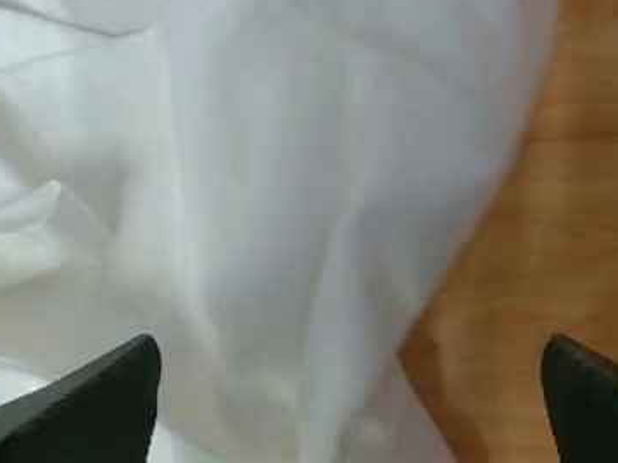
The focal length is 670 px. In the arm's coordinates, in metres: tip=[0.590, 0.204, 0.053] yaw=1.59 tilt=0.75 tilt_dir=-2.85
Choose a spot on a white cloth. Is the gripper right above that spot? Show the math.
White cloth: pixel (197, 101)
Going straight down, the gripper lands at: (351, 358)
Offset right in the image ≈ -0.032 m
Offset up in the image ≈ 0.056 m
Image right, in the arm's axes = (cos(yaw), sin(yaw)) = (cos(1.59), sin(1.59)) = (-0.019, 1.000)
Image up, in the arm's axes = (-sin(yaw), cos(yaw)) = (-1.000, -0.019)
Move = offset right × image right + offset up × image up = -0.032 × (-0.019, 1.000) + 0.056 × (-1.000, -0.019) = (-0.055, -0.033) m
Goal = tip + move = (0.590, 0.204) + (-0.055, -0.033) = (0.535, 0.171) m
Distance to move = √((-0.055)² + (-0.033)²) = 0.064 m
Lined up (within 0.02 m)? 0.064 ≥ 0.02, so no
